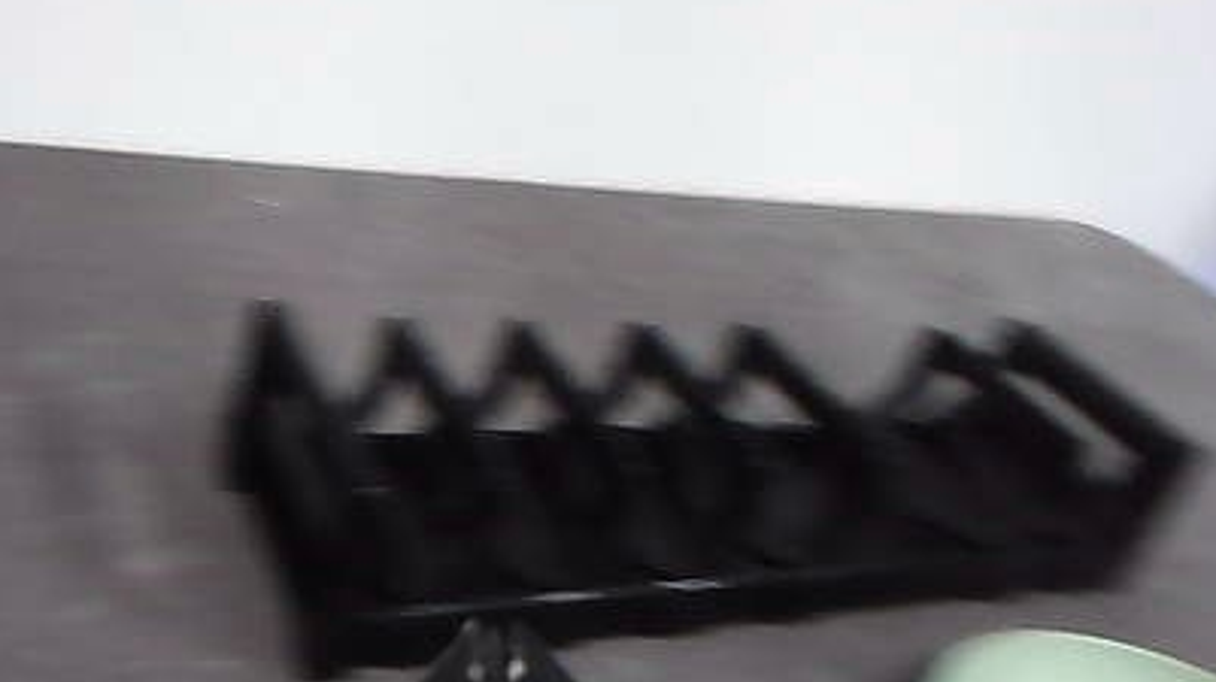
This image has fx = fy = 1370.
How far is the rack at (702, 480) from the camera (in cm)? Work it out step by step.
Physical size ≈ 40.4 cm
Edges: (230, 487), (1158, 513)
Apparent size = √((1158 − 230)² + (513 − 487)²) = 928 px
Depth = focal length × physical size ÷ apparent size = 1370 × 40.4 ÷ 928 = 59.6 cm
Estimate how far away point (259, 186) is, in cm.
76.2
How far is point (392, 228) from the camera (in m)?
0.76
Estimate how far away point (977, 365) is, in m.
0.63
